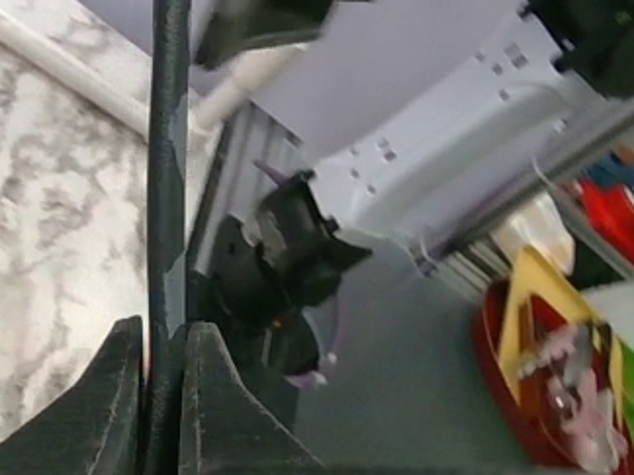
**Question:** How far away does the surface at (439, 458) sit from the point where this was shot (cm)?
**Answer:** Around 77.9cm

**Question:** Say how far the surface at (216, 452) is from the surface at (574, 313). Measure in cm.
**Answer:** Around 107.9cm

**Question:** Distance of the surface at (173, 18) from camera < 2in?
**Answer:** Nope

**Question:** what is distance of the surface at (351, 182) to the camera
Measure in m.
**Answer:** Around 0.563m

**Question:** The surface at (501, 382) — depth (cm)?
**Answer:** Around 89.6cm

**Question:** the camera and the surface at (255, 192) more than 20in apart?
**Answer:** Yep

